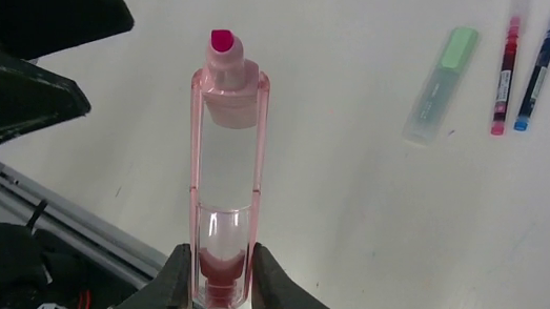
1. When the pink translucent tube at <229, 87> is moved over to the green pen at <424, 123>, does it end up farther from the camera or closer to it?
farther
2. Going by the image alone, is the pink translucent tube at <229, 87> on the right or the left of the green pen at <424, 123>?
left
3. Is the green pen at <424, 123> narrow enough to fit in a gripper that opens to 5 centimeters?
yes
